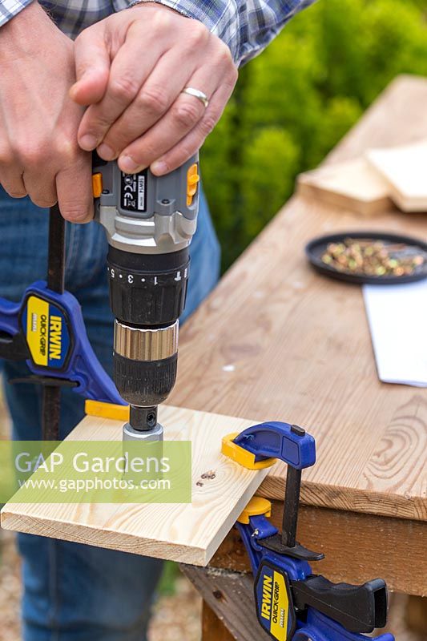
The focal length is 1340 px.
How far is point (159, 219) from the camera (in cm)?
102.0
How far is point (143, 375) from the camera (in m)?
1.077
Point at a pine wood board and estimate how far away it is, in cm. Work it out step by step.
Position in the image: (348, 187)
Edges: (298, 178), (388, 194)
Apparent size = √((388 - 298)² + (194 - 178)²) = 91 px
True size ≈ 12.5 cm
Distance = focal length · true size / apparent size = 1340 · 12.5 / 91 = 184.1 cm
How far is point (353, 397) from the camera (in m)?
1.296
